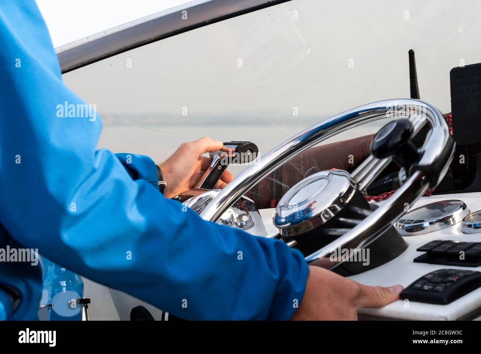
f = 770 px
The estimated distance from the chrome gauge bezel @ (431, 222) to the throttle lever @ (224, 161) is 0.53 m.
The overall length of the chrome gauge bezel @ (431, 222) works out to 0.11 m.
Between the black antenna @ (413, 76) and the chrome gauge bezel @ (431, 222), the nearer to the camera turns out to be the chrome gauge bezel.
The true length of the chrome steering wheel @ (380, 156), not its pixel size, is 0.32 m.
